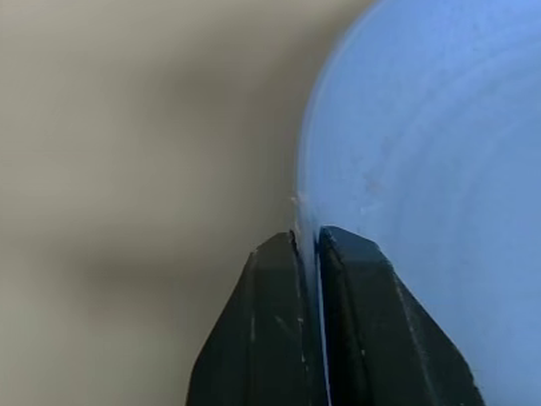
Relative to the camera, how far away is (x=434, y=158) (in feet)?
0.441

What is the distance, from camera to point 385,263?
0.080m

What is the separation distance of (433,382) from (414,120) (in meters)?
0.088

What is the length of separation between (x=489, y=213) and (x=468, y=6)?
0.060 metres

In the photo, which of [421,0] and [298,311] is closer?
[298,311]

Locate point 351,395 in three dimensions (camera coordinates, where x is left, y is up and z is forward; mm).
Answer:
(-10, -24, 65)

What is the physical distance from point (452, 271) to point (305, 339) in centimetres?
6.3

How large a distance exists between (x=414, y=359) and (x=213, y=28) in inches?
5.29

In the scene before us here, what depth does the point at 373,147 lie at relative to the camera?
0.130 meters

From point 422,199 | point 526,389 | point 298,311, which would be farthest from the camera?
point 422,199

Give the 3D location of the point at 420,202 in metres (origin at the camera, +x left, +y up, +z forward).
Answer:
(-0.036, 0.000, 0.128)

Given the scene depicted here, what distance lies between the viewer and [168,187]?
0.141 meters

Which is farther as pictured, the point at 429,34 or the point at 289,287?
the point at 429,34

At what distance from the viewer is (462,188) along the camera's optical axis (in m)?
0.130

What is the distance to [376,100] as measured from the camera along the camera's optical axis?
134 mm

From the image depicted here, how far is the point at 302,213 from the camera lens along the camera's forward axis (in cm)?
11.1

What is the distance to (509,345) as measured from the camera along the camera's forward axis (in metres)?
0.109

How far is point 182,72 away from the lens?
162 millimetres

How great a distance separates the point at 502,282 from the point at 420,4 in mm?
74

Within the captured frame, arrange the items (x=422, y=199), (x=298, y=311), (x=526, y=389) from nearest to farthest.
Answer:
(x=298, y=311), (x=526, y=389), (x=422, y=199)

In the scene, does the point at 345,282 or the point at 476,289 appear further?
the point at 476,289

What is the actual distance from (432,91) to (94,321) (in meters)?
0.105

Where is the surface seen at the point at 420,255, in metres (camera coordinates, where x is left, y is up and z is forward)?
(-0.034, -0.012, 0.121)
